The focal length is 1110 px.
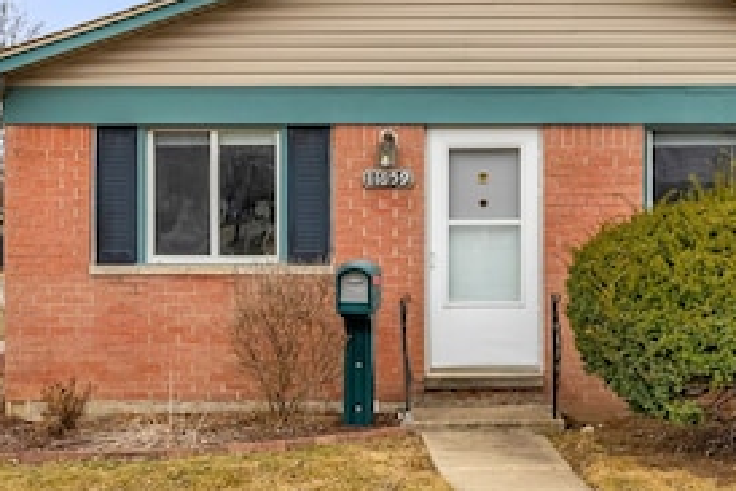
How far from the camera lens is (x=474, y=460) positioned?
7646 mm

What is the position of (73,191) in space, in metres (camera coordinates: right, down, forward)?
(-2.44, -0.46, 9.66)

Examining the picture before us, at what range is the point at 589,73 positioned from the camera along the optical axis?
9313 mm

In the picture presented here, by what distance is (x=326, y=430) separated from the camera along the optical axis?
888 cm

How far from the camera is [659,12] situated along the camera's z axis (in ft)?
30.3

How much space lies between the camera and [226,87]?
31.3ft

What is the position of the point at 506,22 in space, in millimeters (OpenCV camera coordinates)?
(1190, -1910, 9408)

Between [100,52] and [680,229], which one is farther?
[100,52]

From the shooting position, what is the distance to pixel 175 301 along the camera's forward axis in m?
9.60

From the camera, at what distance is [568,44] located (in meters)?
9.34

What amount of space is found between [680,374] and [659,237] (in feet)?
3.06

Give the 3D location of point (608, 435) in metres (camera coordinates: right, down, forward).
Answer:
(1.86, 1.48, 8.47)

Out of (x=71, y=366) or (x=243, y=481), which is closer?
(x=243, y=481)

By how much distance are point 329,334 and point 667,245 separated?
321 cm

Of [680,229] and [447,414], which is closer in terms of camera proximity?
[680,229]

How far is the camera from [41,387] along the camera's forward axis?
9741mm

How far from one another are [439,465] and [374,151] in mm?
3076

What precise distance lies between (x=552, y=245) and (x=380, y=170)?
1599mm

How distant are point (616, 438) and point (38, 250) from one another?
5.01 m

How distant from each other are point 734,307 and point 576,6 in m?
3.59

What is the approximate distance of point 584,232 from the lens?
9.30m
